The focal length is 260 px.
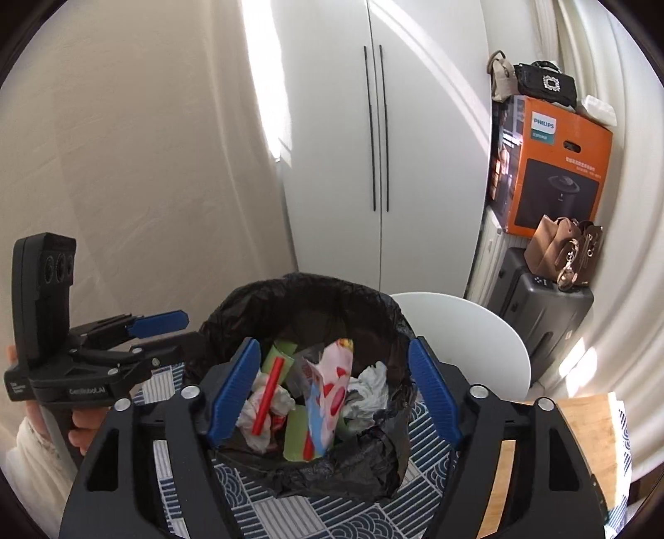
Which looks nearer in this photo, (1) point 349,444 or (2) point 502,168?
(1) point 349,444

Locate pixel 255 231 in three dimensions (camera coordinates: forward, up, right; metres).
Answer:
(1.091, 0.197, -0.334)

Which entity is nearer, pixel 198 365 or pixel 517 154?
pixel 198 365

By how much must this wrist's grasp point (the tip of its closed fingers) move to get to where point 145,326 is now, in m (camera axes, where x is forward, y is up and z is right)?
(0.050, -0.009, -0.165)

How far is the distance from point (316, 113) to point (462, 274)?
1086mm

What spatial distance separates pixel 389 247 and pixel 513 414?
126.7 cm

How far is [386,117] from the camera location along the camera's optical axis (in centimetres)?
91.4

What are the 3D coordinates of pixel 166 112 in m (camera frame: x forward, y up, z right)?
(0.517, 0.477, -0.482)

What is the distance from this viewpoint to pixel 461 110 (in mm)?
789

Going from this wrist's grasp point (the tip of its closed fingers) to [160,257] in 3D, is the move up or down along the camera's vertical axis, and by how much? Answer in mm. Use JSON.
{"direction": "up", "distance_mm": 88}

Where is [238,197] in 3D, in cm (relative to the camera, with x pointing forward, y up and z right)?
(93.1, 30.6, -36.7)

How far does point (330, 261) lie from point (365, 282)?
239mm

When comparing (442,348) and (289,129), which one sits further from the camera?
(289,129)

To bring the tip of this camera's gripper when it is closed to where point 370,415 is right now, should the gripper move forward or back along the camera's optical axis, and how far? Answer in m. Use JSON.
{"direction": "forward", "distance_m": 0.123}

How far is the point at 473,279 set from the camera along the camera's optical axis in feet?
4.01

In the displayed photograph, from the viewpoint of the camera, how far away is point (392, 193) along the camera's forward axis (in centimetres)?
112.0

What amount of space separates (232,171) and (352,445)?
0.97 metres

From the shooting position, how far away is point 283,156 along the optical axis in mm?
1158

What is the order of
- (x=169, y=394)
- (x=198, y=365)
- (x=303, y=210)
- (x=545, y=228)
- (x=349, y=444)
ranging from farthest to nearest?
1. (x=303, y=210)
2. (x=545, y=228)
3. (x=169, y=394)
4. (x=198, y=365)
5. (x=349, y=444)

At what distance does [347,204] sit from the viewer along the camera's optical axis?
1.22 m

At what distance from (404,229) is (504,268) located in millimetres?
523

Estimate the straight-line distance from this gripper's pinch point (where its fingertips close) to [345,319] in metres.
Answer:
0.21

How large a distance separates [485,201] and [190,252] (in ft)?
4.07

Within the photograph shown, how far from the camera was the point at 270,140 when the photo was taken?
3.565ft

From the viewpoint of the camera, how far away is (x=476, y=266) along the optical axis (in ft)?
3.87

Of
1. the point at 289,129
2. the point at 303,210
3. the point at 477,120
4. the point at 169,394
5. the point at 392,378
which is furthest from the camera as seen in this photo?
the point at 303,210

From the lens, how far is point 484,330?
0.39 meters
